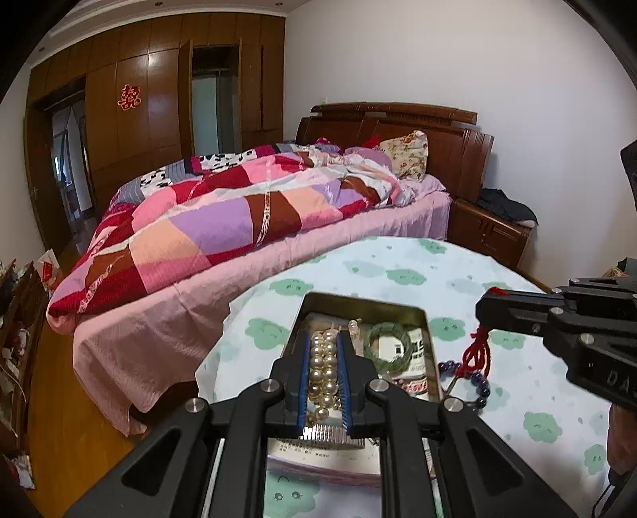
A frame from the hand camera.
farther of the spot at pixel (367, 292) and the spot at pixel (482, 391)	The spot at pixel (367, 292).
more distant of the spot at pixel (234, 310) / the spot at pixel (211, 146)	The spot at pixel (211, 146).
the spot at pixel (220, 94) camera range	266.9 cm.
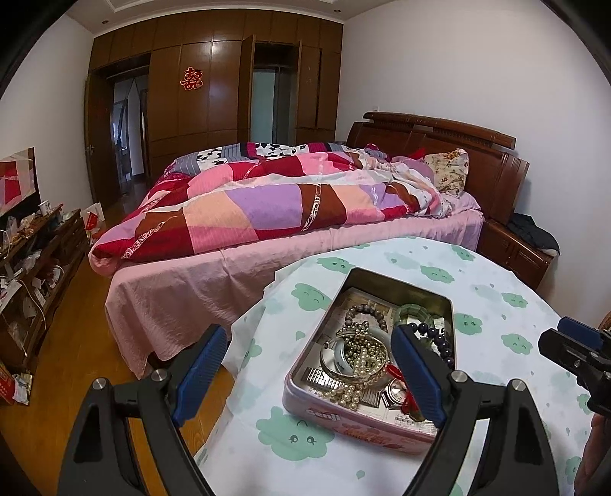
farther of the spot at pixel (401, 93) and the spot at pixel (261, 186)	The spot at pixel (401, 93).
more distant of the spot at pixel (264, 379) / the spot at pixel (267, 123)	The spot at pixel (267, 123).
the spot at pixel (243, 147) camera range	174.9 cm.
